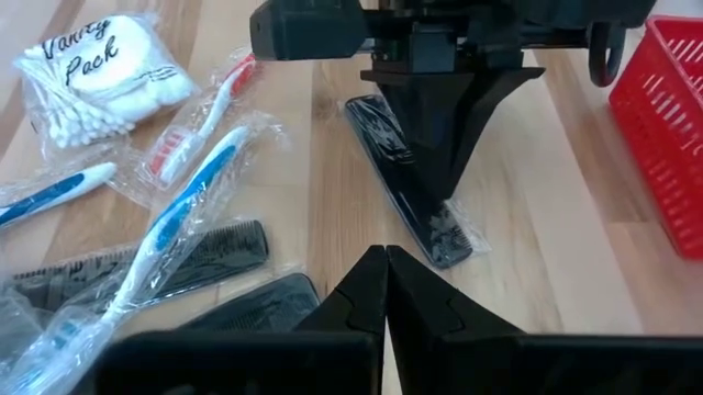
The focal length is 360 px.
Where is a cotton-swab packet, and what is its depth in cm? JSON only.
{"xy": [95, 76], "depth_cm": 20.8}
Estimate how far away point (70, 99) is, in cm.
20.7
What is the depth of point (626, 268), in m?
0.198
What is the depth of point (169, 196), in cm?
19.7
